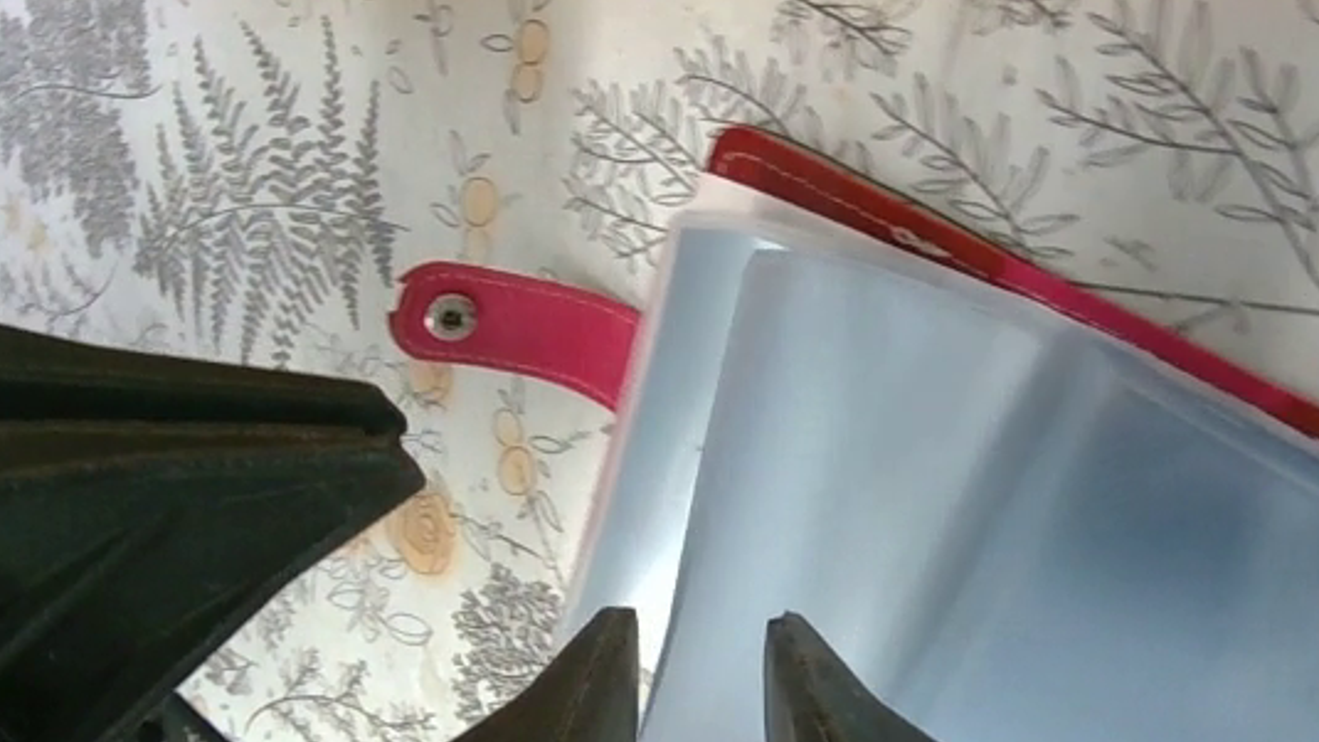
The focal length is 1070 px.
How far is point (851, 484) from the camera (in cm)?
14.6
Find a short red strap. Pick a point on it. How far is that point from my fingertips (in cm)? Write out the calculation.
Where the fingertips would meet: pixel (699, 634), depth ≈ 14.9 cm
Short red strap: pixel (496, 319), depth ≈ 20.8 cm
Forward = object depth - fingertip depth = 20.8 - 14.9 = 5.9 cm
Right of the fingertips ≈ -4.0 cm
Down from the fingertips ≈ -5.4 cm
Distance = √(forward² + right² + down²) = √(5.9² + (-4.0)² + (-5.4)²) = 8.9 cm
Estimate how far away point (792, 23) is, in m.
0.179
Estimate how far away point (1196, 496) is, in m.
0.135
